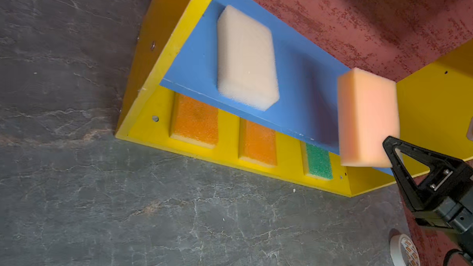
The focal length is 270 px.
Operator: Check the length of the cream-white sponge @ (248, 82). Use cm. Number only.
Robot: 11.3
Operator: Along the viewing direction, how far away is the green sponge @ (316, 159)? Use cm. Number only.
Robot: 55.1
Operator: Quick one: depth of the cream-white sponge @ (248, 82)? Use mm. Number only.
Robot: 293
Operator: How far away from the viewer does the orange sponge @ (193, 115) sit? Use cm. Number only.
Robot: 39.8
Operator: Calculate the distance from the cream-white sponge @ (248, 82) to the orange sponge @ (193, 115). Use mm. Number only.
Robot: 141
